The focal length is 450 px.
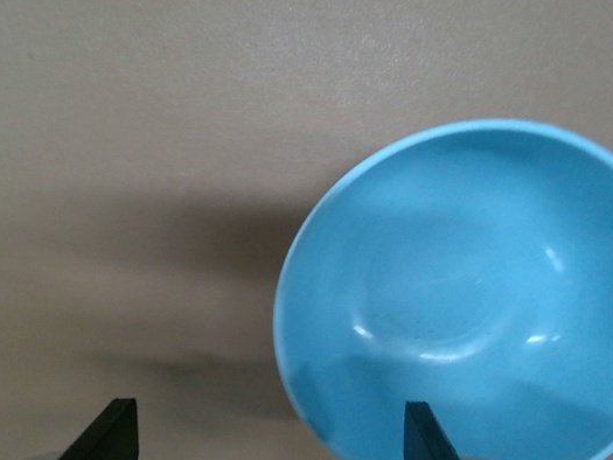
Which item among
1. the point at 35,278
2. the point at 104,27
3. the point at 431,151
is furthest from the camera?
the point at 35,278

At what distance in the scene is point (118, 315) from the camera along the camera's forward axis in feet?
0.676

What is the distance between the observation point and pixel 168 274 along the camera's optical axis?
202 mm

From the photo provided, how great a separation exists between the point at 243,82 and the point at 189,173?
0.145ft

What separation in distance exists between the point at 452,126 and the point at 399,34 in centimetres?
6.5

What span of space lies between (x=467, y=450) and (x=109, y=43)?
218mm

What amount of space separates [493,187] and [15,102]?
19.9cm

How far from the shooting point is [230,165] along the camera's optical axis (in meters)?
0.192

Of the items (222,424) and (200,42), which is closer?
(200,42)

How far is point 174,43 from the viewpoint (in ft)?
0.603

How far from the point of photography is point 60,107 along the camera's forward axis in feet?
0.621

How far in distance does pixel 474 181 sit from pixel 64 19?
17.6 centimetres

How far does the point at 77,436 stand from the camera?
0.716 feet

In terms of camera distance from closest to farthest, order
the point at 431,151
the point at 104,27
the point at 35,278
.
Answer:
the point at 431,151 → the point at 104,27 → the point at 35,278

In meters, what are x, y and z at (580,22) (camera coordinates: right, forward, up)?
(0.108, 0.180, 0.082)

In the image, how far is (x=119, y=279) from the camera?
0.665 feet

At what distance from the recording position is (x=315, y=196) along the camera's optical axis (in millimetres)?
194

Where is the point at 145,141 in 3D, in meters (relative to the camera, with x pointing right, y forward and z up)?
(-0.068, 0.191, 0.037)

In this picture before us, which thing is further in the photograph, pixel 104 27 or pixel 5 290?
pixel 5 290

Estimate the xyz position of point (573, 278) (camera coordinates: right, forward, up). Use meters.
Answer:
(0.106, 0.179, -0.019)

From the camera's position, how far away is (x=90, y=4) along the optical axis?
0.181m

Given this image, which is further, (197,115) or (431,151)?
(197,115)

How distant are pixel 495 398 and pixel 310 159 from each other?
127 millimetres
